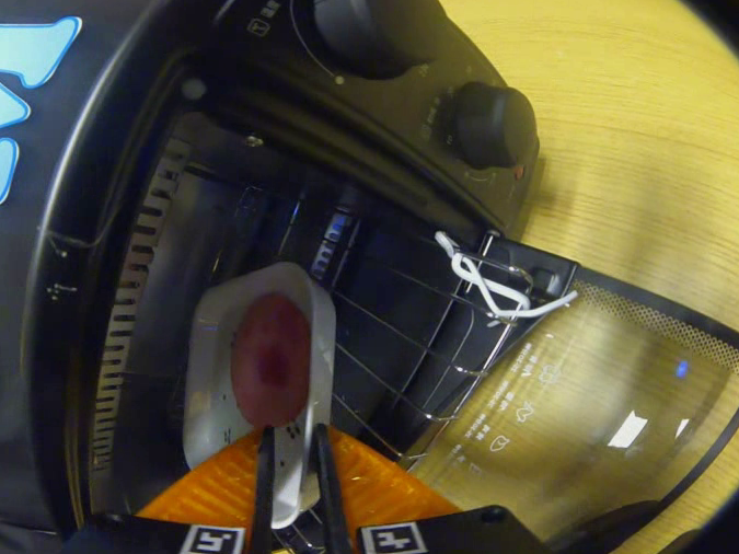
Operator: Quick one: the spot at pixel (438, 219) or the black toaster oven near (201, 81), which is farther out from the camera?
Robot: the spot at pixel (438, 219)
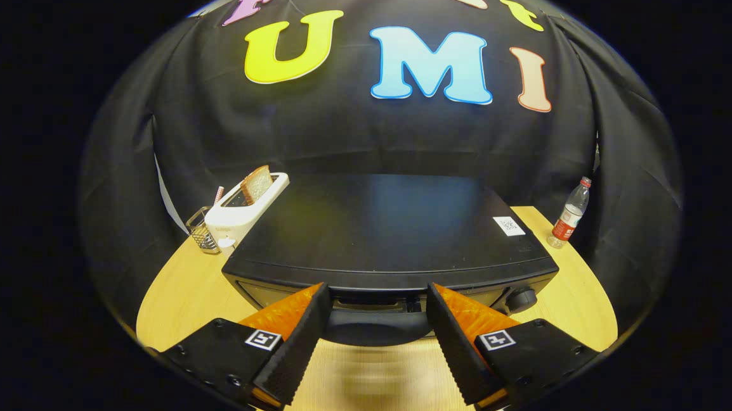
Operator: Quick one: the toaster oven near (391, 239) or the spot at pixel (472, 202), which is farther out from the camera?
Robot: the spot at pixel (472, 202)
